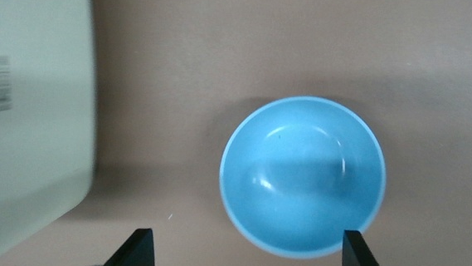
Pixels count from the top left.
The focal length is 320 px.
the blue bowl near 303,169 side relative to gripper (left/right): Right
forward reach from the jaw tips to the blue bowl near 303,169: 14.4 centimetres
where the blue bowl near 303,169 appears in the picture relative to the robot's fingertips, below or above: Above
